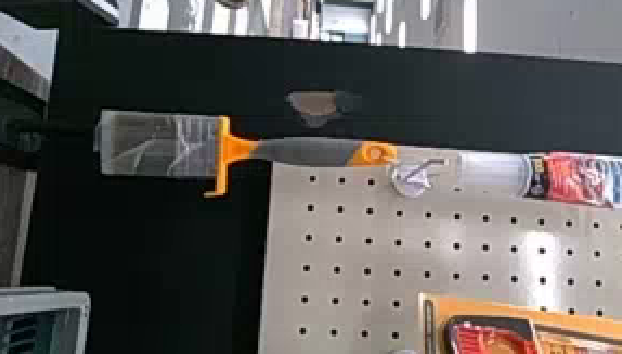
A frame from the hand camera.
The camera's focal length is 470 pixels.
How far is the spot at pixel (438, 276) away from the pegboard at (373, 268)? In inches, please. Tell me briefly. My estimate is 2.5 in.
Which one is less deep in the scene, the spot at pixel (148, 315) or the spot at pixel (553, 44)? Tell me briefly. The spot at pixel (148, 315) is nearer.
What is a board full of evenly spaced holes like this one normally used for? It is used with hooks to hang up and display items such as tools.
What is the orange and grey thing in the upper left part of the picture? A tool with an orange and grey handle
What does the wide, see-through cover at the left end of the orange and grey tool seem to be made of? It seems to be made of clear plastic.
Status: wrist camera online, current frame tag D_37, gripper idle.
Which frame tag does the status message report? The status message reports frame tag D_37.
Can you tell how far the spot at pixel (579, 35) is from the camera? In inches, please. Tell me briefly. I'd estimate 92.7 in.
